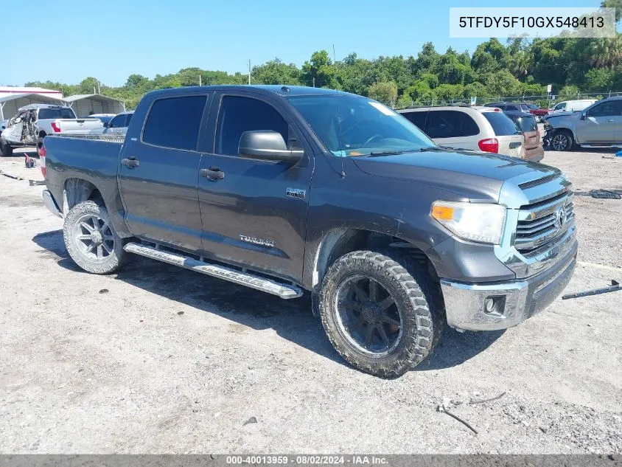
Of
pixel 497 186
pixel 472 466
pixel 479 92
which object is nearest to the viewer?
pixel 472 466

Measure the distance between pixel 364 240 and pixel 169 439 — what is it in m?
1.85

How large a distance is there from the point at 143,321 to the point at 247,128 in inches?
75.2

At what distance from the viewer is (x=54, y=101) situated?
1753 inches

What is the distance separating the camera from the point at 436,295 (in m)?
3.49

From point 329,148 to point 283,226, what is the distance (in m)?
0.67

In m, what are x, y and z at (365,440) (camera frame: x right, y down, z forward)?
(0.30, 1.15, 2.93)

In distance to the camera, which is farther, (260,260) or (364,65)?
(364,65)

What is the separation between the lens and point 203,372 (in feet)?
12.1

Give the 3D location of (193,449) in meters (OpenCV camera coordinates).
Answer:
(-0.64, 1.17, 2.86)

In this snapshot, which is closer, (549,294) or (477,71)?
(549,294)

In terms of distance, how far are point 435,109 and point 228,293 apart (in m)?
6.88

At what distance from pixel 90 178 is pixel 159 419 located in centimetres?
324

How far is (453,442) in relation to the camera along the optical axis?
291 centimetres

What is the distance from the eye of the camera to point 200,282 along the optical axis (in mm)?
5687

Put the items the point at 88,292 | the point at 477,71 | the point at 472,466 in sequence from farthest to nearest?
the point at 477,71 > the point at 88,292 > the point at 472,466

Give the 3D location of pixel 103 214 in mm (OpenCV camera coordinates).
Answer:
(-2209, -204, 5604)

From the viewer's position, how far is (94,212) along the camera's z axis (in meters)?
5.67

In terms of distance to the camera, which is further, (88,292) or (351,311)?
(88,292)

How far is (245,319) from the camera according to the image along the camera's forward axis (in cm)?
464

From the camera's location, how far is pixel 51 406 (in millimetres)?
3272

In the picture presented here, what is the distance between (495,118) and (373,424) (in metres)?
8.64

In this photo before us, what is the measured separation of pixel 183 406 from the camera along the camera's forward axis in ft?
10.7
